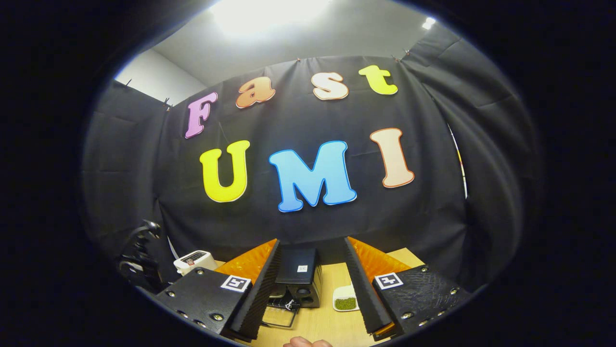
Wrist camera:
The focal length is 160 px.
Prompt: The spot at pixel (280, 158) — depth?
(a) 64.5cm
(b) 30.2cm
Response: (a) 64.5cm

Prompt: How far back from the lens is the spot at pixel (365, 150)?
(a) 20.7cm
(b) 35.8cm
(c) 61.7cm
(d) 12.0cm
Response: (c) 61.7cm

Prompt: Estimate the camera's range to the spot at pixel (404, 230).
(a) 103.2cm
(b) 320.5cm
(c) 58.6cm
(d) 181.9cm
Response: (c) 58.6cm

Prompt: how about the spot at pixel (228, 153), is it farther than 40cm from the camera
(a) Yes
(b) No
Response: (a) Yes

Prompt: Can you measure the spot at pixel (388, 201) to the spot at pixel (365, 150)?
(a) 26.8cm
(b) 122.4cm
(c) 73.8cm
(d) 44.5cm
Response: (a) 26.8cm

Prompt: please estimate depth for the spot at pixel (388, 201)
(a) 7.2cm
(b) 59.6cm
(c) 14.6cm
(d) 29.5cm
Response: (b) 59.6cm

